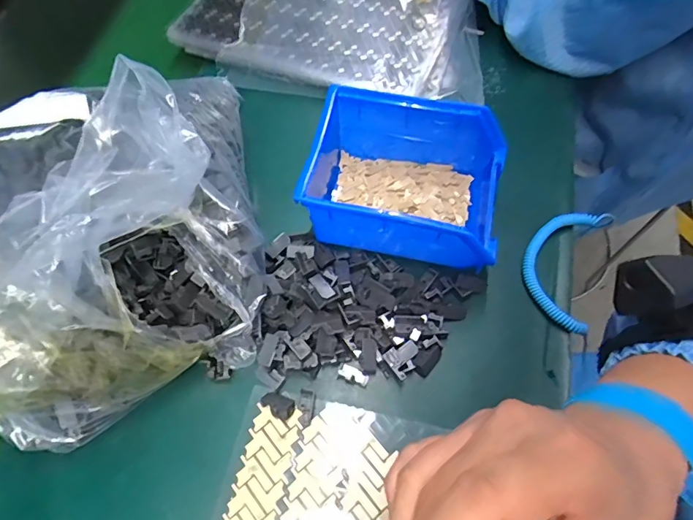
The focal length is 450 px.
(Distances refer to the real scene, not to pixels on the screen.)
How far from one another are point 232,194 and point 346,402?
6.31 inches

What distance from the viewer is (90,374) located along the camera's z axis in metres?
0.259

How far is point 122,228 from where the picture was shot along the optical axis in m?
0.242

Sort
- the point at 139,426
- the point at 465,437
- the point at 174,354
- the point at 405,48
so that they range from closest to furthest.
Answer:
1. the point at 465,437
2. the point at 174,354
3. the point at 139,426
4. the point at 405,48

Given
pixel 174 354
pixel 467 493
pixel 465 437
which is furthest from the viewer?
pixel 174 354

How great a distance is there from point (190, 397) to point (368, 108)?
246mm

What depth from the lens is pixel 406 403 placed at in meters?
0.305

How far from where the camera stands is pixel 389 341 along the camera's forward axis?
0.310 m

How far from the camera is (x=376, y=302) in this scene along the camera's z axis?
32.1 cm

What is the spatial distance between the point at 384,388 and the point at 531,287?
133 mm

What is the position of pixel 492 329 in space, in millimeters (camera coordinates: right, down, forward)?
(106, 50, 330)

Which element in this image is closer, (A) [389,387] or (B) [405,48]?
(A) [389,387]

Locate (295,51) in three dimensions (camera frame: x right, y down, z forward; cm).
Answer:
(-4.8, -19.9, 43.1)

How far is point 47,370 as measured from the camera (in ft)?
0.812

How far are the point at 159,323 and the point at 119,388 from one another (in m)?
0.044

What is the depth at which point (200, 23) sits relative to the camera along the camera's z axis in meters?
0.454

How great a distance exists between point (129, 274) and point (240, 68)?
22.3cm

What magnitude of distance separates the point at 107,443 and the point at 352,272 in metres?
0.202

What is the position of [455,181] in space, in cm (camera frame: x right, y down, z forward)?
(9.0, -6.5, 37.3)

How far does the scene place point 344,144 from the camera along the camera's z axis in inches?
15.08

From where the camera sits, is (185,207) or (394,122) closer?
(185,207)

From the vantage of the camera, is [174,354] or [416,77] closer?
[174,354]

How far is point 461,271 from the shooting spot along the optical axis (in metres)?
0.335
